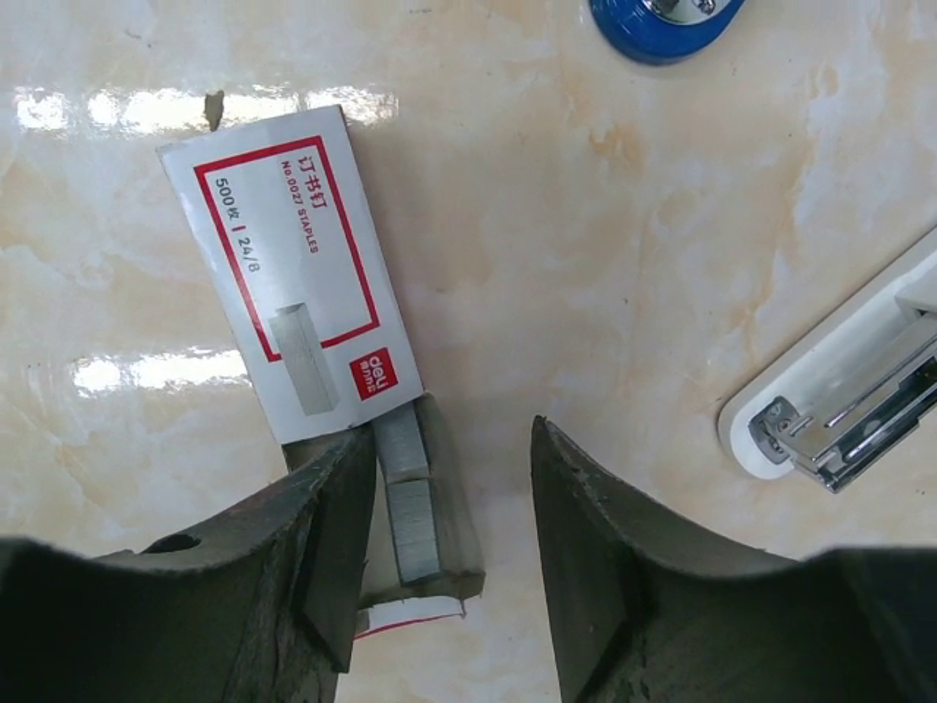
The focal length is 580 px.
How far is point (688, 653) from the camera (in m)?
0.06
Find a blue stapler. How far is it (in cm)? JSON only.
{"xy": [659, 32], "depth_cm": 13.0}
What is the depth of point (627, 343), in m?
0.16
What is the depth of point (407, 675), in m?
0.18
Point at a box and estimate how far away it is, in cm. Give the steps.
Pixel: (271, 191)
Edges: (248, 125), (338, 430)
Apparent size = √((338 - 248)² + (430 - 125)²) = 318 px
Real size ≈ 6.8 cm
Distance from the camera = focal length × real size / apparent size = 580 × 6.8 / 318 = 12.4 cm
